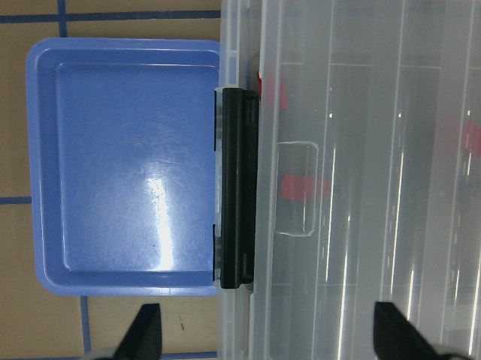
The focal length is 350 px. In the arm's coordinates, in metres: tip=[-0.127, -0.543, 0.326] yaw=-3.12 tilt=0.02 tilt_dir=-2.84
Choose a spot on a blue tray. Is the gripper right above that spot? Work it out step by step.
Blue tray: at (121, 108)
Where the gripper would land: (252, 227)
Error right in the image ≈ -0.166 m
Error up in the image ≈ 0.126 m
Image right, in the arm's axes = (cos(yaw), sin(yaw)) = (cos(-3.12), sin(-3.12)) = (-1.000, -0.022)
Image up, in the arm's axes = (-sin(yaw), cos(yaw)) = (0.022, -1.000)
Move = error right × image right + error up × image up = -0.166 × (-1.000, -0.022) + 0.126 × (0.022, -1.000) = (0.169, -0.122) m
Goal = tip + move = (-0.127, -0.543) + (0.169, -0.122) = (0.042, -0.665) m
Length of the move = √(0.169² + (-0.122)²) = 0.208 m
Lined up (within 0.02 m)? 0.208 ≥ 0.02, so no
